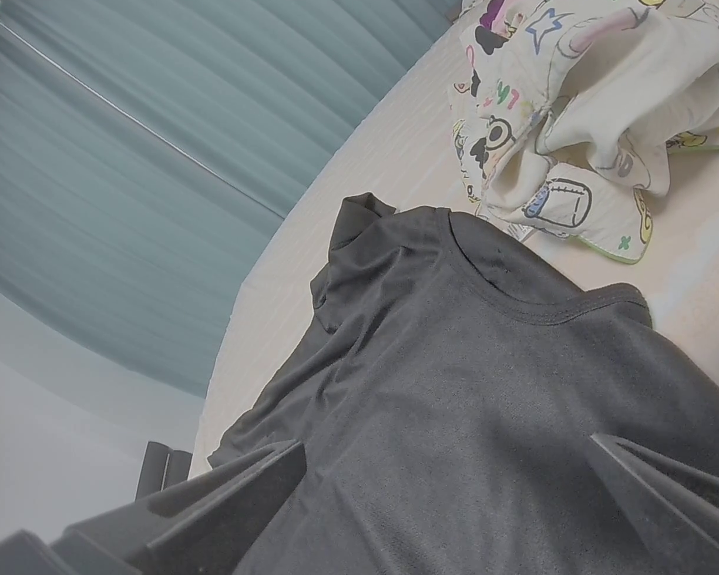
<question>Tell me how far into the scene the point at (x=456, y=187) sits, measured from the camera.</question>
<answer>About 28.4 centimeters</answer>
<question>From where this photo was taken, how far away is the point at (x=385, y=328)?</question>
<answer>About 24.7 centimeters</answer>
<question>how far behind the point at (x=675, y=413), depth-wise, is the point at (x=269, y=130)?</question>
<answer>About 135.0 centimeters</answer>
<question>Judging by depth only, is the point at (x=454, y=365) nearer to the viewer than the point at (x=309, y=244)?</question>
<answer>Yes</answer>
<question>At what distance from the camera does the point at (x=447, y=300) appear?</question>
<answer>About 19.9 centimeters</answer>
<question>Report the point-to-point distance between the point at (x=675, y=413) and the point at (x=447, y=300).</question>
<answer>About 14.7 centimeters</answer>
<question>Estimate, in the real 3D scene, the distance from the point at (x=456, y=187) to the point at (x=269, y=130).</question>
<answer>About 142.2 centimeters</answer>
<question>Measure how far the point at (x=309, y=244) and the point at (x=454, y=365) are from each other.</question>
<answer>About 55.5 centimeters</answer>
